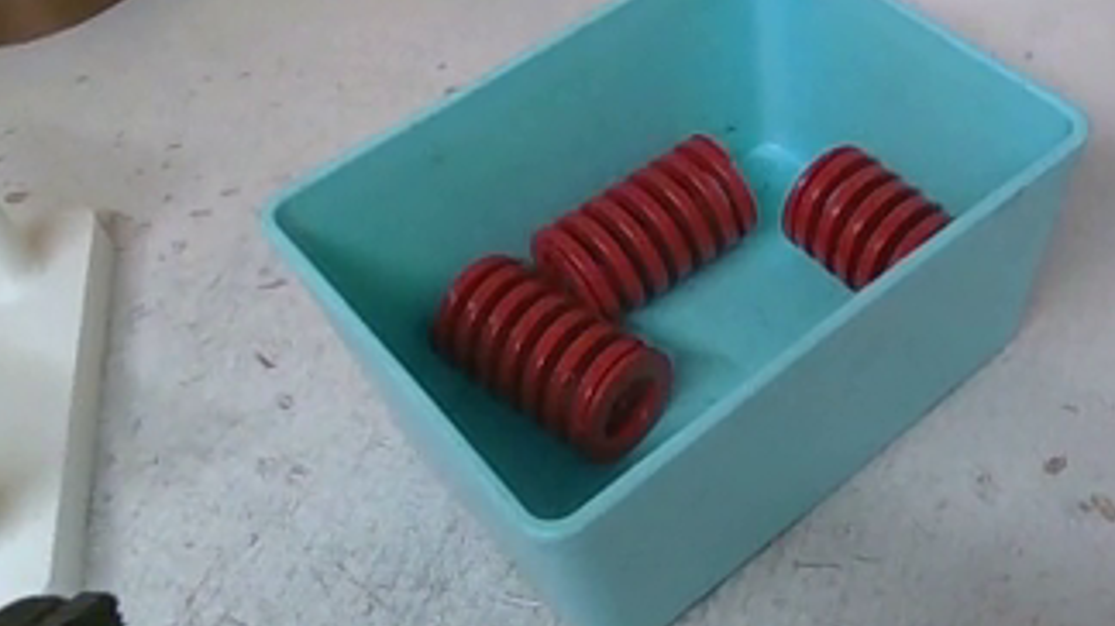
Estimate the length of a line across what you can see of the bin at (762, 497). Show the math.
Physical span ~ 11.9 cm
Opposite edges: (553, 40), (884, 445)
Span in pixels = sqrt((884 - 553)**2 + (445 - 40)**2) = 523 px
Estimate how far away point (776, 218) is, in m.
0.36
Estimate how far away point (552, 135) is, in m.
0.32
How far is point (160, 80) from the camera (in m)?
0.42
